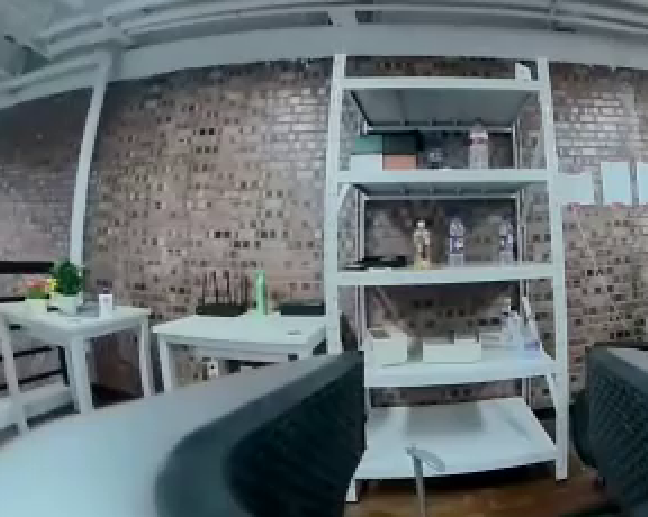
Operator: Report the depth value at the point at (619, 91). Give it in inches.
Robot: Somewhere near 58.5 in.
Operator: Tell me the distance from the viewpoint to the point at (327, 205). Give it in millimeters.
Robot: Maybe 1416 mm.
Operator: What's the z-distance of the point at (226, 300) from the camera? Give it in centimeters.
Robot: 229.8 cm, roughly.
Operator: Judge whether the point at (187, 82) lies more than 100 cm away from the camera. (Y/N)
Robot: Y
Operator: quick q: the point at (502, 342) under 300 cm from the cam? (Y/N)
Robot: Y
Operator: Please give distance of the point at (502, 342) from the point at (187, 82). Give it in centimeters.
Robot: Roughly 265.0 cm.
